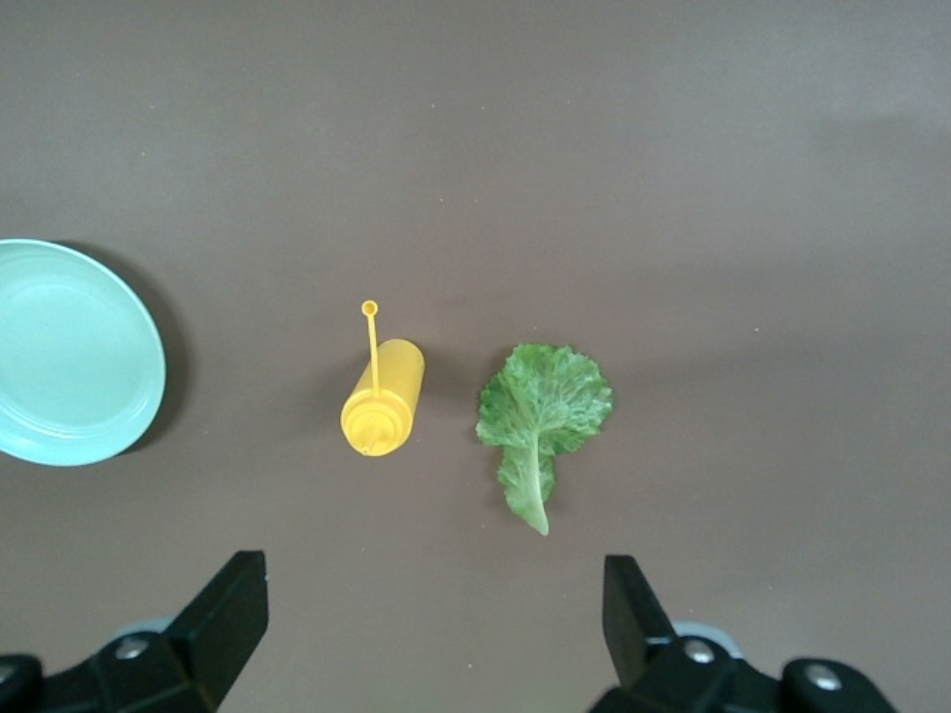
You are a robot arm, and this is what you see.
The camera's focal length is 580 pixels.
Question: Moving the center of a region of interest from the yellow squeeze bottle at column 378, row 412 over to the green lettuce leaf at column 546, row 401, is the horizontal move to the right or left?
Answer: right

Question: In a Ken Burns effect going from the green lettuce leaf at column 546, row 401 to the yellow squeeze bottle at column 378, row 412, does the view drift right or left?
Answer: left

